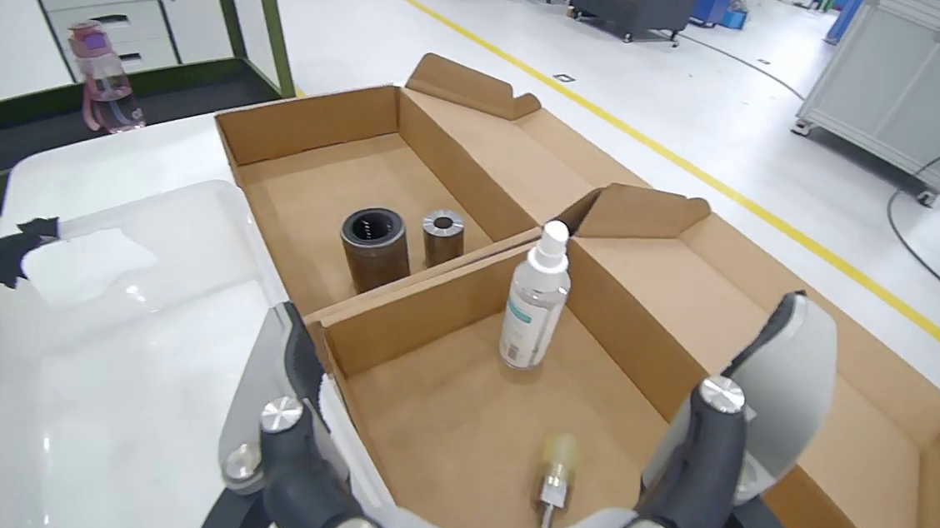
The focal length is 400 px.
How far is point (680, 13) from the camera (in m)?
3.430
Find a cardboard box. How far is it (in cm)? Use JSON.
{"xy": [835, 435], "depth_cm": 29.4}
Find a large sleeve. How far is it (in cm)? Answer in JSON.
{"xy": [375, 256], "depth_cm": 32.1}
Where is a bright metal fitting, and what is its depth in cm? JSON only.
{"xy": [554, 481], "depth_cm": 26.2}
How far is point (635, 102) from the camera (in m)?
2.359
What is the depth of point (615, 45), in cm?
317.4
